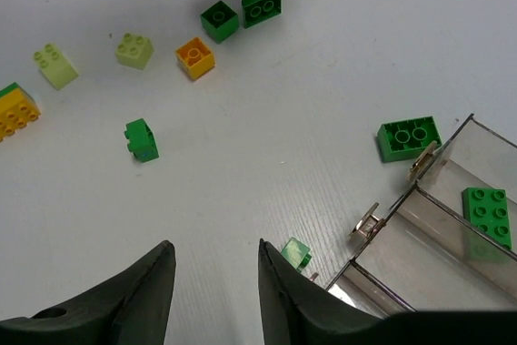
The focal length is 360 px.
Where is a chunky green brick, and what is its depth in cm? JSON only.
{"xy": [403, 140], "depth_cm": 34.4}
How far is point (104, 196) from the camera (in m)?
0.378
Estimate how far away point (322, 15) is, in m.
0.413
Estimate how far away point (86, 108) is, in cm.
41.5
